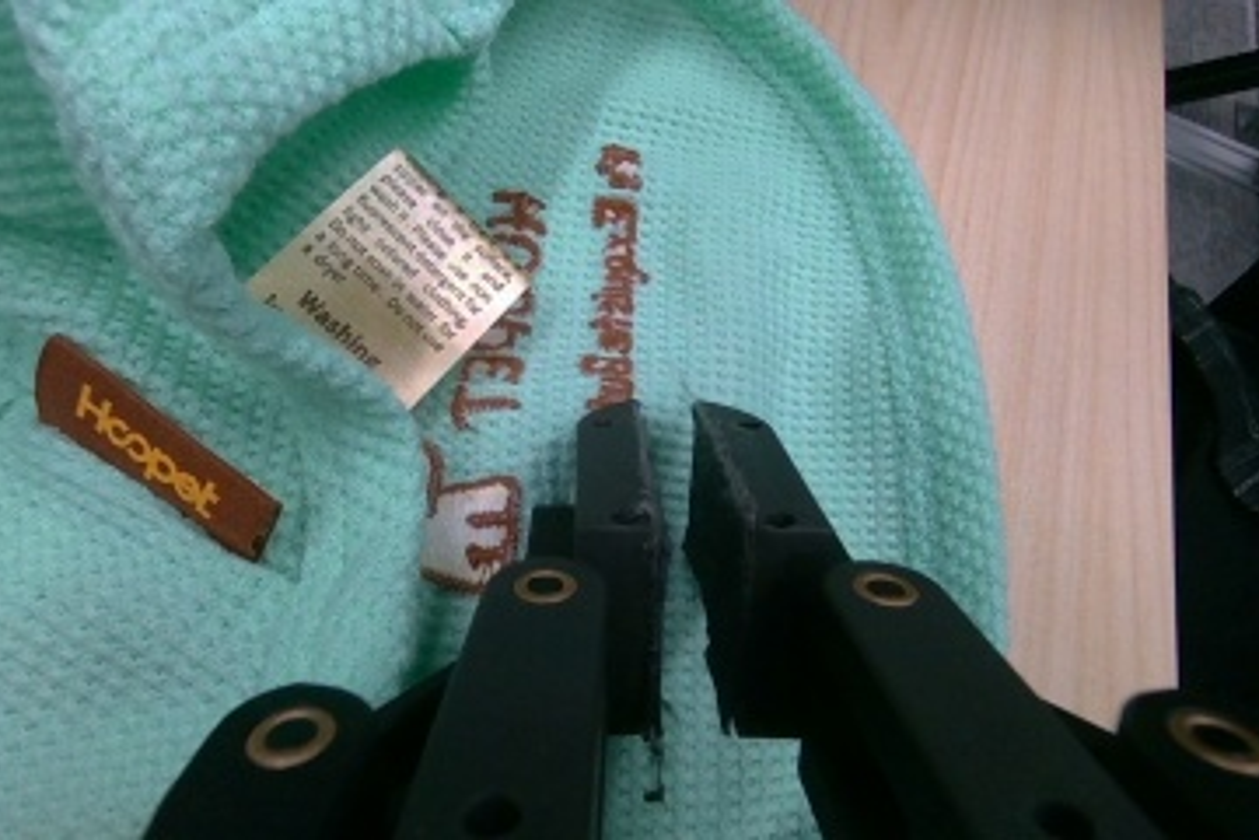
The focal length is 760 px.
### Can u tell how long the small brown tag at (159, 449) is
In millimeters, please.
33 millimeters

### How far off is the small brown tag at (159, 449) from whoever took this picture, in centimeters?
8.6 centimeters

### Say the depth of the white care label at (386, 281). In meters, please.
0.093 meters

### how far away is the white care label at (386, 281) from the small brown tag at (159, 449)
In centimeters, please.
3.2 centimeters

